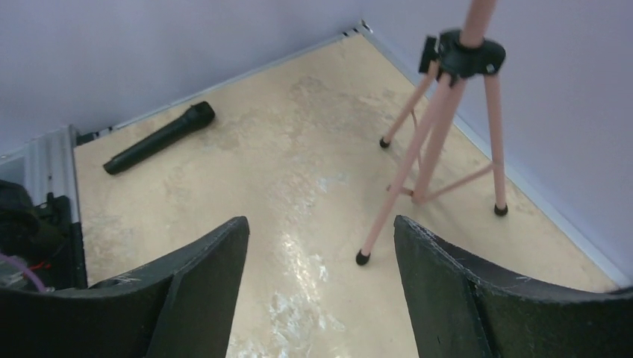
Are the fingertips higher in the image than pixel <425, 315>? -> Yes.
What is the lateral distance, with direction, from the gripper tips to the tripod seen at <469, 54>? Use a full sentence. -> The TCP must translate sideways to align with the tripod seen at <469, 54>, by 12.9 cm to the right.
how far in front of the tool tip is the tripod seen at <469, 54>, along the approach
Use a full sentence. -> Along the tool axis, the tripod seen at <469, 54> sits beyond the tool tip by 18.9 cm.
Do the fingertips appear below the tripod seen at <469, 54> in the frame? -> Yes.
